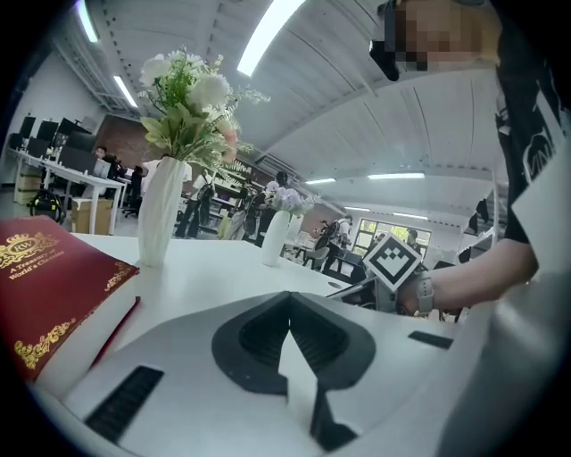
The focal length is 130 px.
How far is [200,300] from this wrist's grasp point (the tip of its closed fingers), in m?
0.181

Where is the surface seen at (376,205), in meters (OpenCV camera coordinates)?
(3.311, -0.815, 4.464)

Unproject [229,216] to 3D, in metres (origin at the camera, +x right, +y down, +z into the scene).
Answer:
(-1.400, -0.271, 3.127)

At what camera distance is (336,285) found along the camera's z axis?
18.90 inches

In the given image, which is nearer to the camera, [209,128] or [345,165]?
[209,128]

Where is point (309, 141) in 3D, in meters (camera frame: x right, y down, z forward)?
(0.502, -1.976, 2.760)

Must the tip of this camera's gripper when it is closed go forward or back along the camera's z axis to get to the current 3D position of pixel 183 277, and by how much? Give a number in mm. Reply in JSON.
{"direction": "forward", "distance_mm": 109}

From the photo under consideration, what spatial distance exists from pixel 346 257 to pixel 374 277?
2.991 meters

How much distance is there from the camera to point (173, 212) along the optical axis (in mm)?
215

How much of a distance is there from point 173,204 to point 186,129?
0.140 metres

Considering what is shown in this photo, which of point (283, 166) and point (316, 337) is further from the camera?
point (283, 166)

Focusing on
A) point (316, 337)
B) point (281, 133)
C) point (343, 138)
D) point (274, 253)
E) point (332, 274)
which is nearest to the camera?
point (316, 337)

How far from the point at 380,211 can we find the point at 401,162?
256.6 cm

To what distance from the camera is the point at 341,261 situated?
2093 millimetres

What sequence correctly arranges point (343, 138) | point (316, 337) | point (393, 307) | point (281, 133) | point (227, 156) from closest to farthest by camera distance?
point (316, 337)
point (393, 307)
point (227, 156)
point (343, 138)
point (281, 133)

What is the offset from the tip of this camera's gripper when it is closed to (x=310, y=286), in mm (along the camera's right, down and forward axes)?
(64, 133, 295)

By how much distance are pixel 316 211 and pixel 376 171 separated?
2399 millimetres

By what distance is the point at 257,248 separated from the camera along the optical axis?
0.668m

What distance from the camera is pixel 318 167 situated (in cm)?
383.6

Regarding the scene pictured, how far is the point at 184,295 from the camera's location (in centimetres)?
17.5

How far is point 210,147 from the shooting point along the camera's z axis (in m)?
0.226

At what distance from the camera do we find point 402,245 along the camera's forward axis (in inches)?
6.49

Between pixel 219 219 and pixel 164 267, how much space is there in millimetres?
3738

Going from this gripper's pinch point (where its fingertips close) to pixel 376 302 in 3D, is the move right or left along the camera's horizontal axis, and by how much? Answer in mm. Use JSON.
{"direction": "right", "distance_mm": 123}

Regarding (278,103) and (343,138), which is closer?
(278,103)

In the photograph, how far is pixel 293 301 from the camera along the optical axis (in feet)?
0.324

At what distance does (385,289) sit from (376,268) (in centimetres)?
3.7
